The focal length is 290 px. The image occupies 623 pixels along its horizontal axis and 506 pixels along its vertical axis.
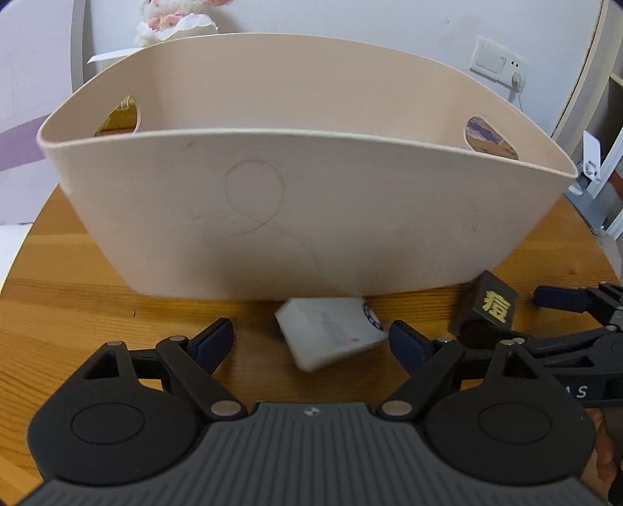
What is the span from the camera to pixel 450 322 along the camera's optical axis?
178mm

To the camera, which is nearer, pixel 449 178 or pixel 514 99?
pixel 449 178

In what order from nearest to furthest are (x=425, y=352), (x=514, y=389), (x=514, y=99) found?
(x=514, y=389) → (x=425, y=352) → (x=514, y=99)

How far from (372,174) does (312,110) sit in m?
0.211

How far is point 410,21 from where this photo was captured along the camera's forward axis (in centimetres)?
40.5

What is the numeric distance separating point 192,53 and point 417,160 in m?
0.232

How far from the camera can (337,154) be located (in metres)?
0.083

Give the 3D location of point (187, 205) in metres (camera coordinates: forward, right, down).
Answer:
(0.095, -0.045, -0.018)

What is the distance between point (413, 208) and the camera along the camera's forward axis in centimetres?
10.8

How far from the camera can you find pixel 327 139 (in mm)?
78

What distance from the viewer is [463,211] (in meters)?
0.114

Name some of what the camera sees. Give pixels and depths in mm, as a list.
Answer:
- white box (331,335): 141 mm
- beige bin (273,218): 105 mm

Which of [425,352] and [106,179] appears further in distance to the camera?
[425,352]

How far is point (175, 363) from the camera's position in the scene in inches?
3.11

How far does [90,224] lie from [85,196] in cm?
2.0

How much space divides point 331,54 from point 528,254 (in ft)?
0.913

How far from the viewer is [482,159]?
88mm

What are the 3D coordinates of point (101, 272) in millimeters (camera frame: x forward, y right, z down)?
(172, -156, 12)
